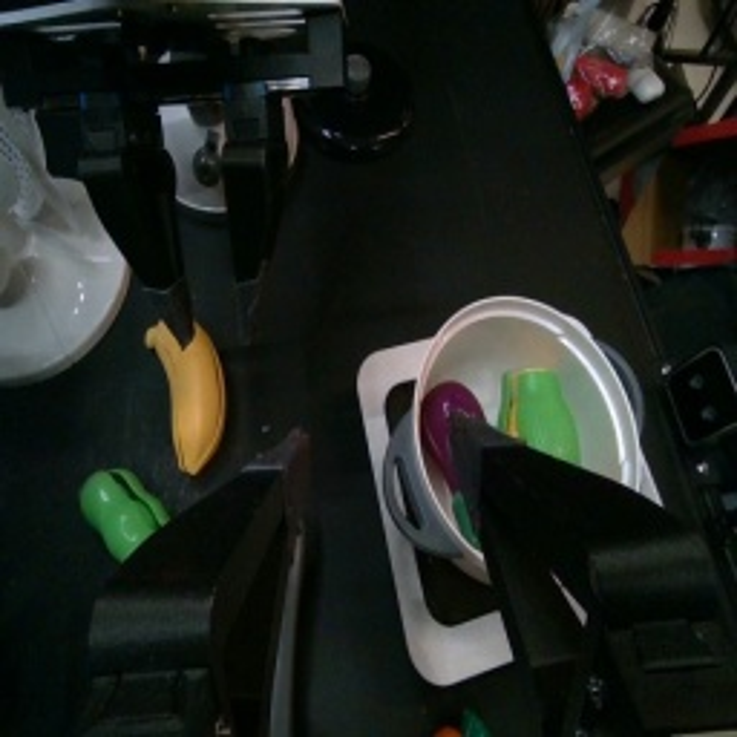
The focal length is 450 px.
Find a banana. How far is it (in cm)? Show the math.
Position in the image: (197, 372)
Opposite edges: (170, 400), (223, 386)
Size in pixels = √((223 - 170)² + (400 - 386)²) = 55 px
Actual size ≈ 3.1 cm
Distance from the camera = focal length · actual size / size in pixels = 450 · 3.1 / 55 = 25.4 cm
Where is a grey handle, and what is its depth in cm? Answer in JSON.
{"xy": [427, 531], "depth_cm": 21.1}
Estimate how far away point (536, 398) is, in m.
0.25
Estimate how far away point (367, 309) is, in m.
0.33
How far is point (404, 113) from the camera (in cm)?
37.8
